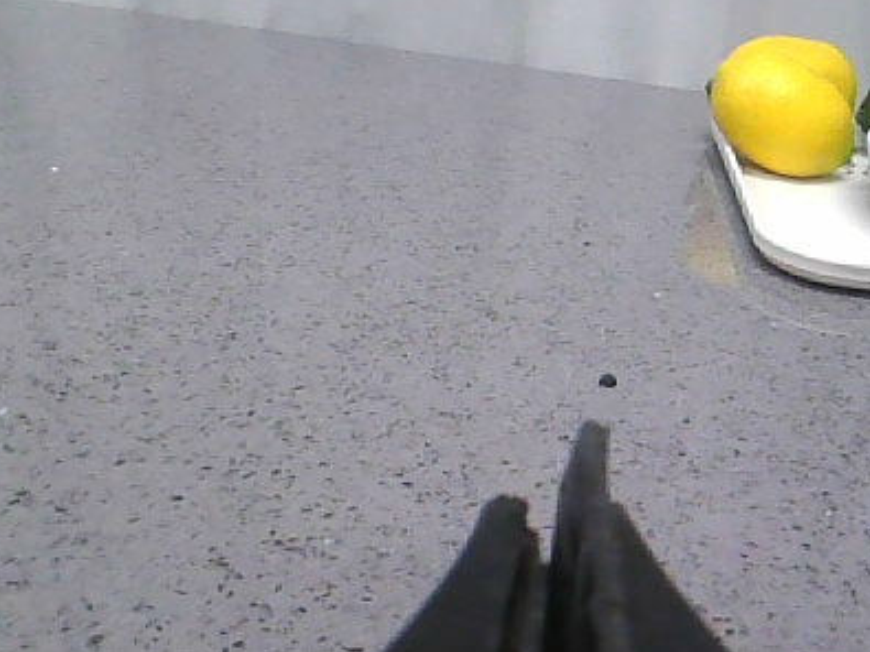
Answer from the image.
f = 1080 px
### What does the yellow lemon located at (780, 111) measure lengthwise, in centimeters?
close to 8.1 centimeters

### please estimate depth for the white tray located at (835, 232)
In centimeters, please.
Estimated at 49.9 centimeters.

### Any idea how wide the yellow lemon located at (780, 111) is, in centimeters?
Somewhere near 5.6 centimeters.

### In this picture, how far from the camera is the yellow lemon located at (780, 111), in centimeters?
54.6 centimeters, roughly.

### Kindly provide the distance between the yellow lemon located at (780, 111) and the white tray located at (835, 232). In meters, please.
0.082 meters

